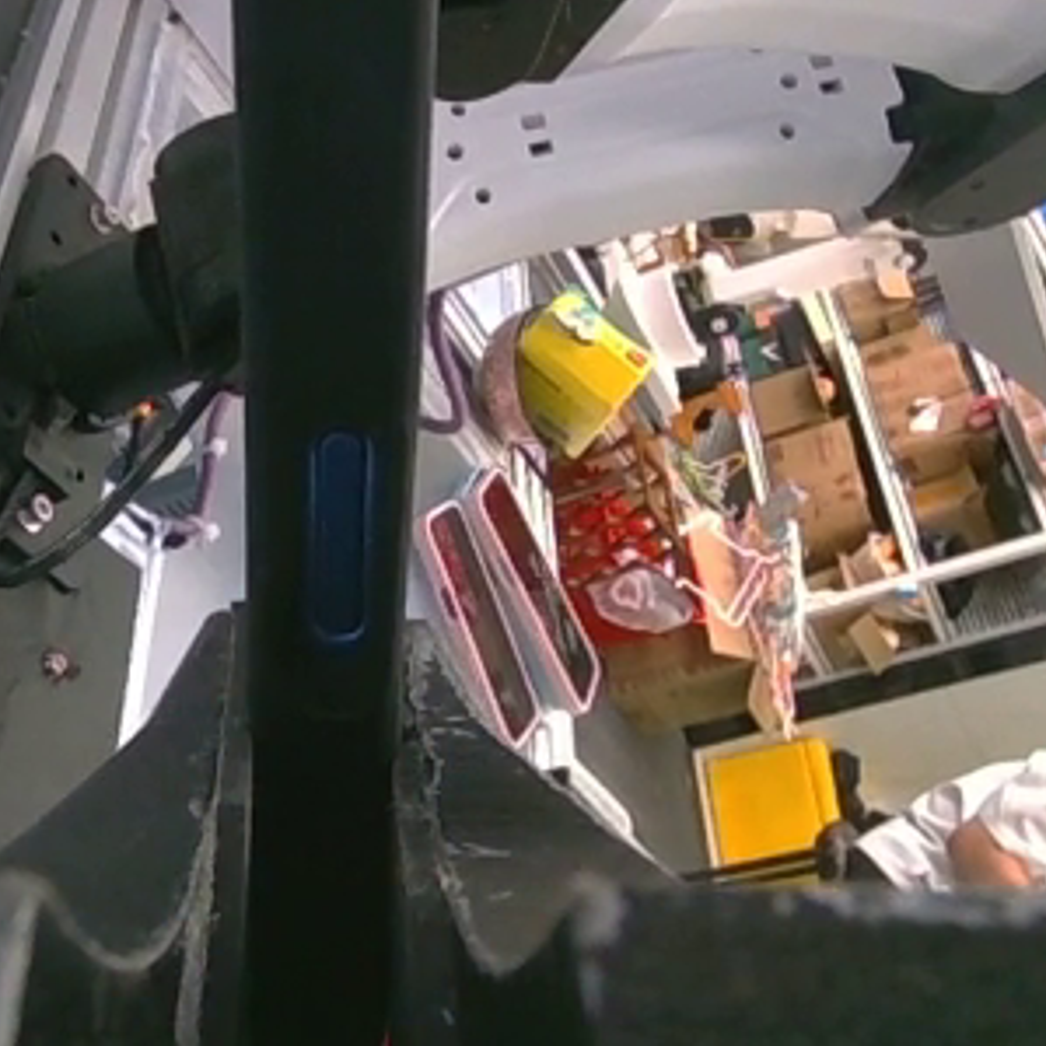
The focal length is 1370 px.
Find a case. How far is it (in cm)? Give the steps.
Position in the image: (330, 260)
Edge pixels: (246, 447), (413, 454)
Apparent span = √((413 - 246)² + (454 - 447)²) = 167 px
Actual span ≈ 1.1 cm
Distance = focal length · actual span / apparent span = 1370 · 1.1 / 167 = 9.0 cm
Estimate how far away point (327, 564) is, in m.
0.097
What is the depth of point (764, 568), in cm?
418.2
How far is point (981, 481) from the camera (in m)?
4.559
